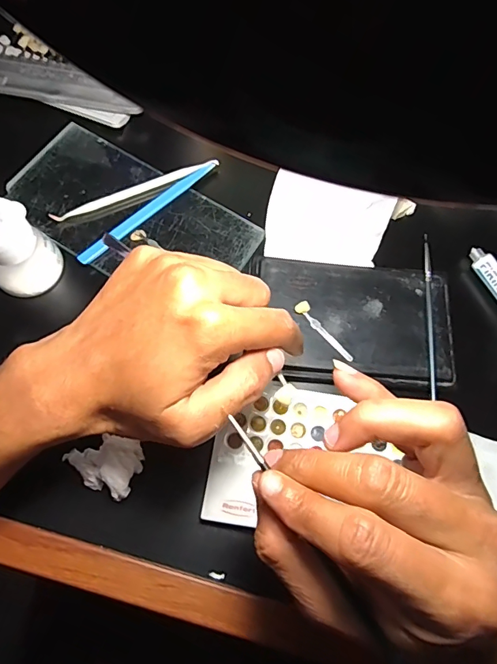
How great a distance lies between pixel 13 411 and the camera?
0.211 meters

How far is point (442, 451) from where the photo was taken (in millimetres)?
167

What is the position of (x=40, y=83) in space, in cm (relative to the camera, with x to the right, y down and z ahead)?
(-18.1, -21.7, 38.4)

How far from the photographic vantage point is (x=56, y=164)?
0.371 metres

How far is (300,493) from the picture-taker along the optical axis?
178 mm

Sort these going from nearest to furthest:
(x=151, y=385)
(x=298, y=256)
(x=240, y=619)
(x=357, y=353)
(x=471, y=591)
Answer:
(x=471, y=591) < (x=151, y=385) < (x=240, y=619) < (x=357, y=353) < (x=298, y=256)

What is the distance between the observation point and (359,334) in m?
0.323

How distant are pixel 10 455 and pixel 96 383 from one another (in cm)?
5.6

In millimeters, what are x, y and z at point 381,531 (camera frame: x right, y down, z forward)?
(47, 70, 155)

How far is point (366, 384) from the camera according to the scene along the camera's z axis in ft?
0.654

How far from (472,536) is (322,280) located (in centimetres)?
21.1

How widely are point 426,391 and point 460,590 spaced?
6.98 inches

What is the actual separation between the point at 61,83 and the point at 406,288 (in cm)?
34.3

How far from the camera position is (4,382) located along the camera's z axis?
21.7 cm

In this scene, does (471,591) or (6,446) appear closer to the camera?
(471,591)

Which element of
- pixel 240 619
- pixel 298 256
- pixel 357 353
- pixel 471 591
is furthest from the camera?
pixel 298 256

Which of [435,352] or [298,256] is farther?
[298,256]

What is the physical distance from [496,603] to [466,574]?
0.011 metres

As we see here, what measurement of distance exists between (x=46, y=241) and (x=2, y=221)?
0.124ft

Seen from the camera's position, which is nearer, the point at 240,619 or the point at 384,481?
the point at 384,481

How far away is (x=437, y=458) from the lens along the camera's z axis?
0.170 metres

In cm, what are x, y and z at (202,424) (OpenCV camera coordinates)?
(-2.1, 4.3, 20.3)

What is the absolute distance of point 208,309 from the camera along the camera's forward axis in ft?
0.650
